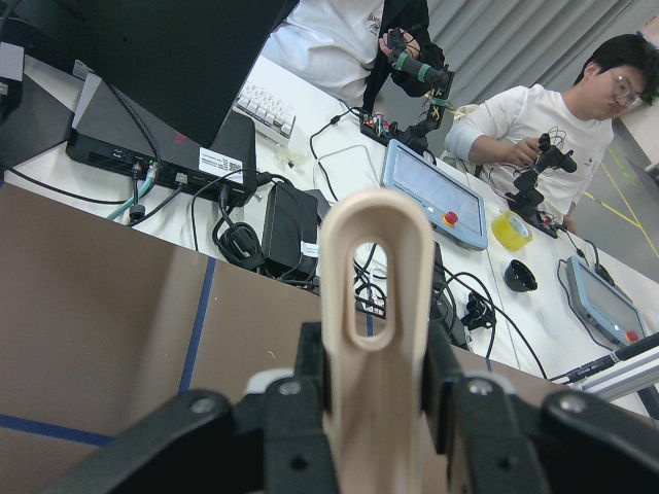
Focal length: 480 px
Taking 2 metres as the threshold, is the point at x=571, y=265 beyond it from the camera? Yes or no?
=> No.
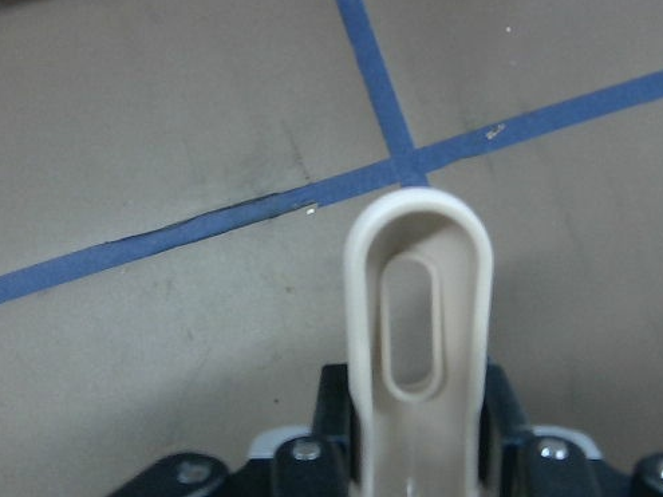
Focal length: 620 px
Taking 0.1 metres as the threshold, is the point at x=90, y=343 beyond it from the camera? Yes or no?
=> Yes.
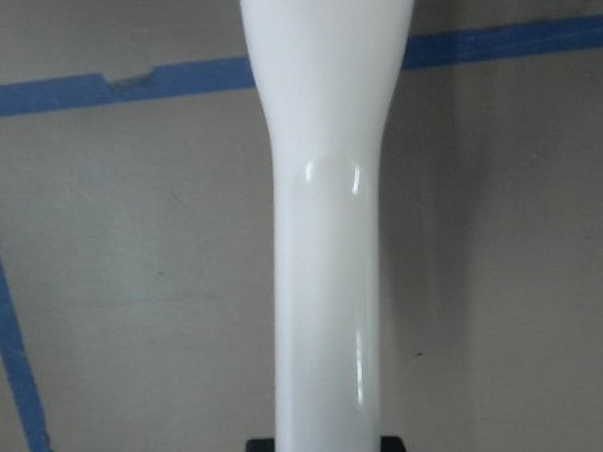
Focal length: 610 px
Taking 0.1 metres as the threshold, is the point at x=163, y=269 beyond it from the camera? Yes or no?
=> Yes.
